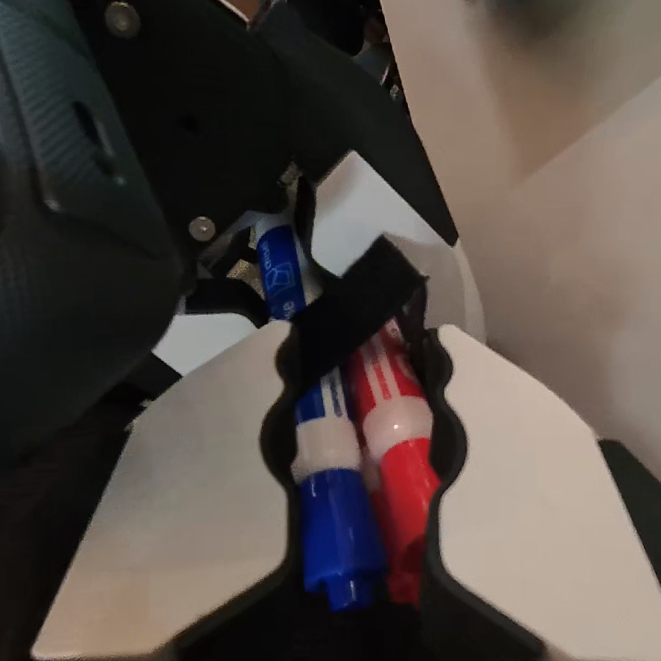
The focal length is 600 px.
Input: Work out how far the surface at (x=368, y=298) is from the camera's viewpoint. Report lengths in mm.
Output: 134 mm
Input: depth from camera for the surface at (x=208, y=488)
Report lengths in mm.
Output: 84 mm
Input: The surface at (x=357, y=564) is less than 60 mm from camera, true? Return a boolean.
Output: false
Input: Identify whichever of the surface at (x=258, y=563) and the surface at (x=4, y=321) lies farther from the camera.
Output: the surface at (x=258, y=563)
Input: Camera distance of the surface at (x=207, y=181) (mm)?
Output: 132 mm
Input: How far is it from the surface at (x=207, y=181) over to the surface at (x=208, y=488) (mm)?
Output: 72 mm
Input: Based on this photo, what's the distance between the surface at (x=357, y=564) and the surface at (x=4, y=321) (mm)?
Output: 82 mm
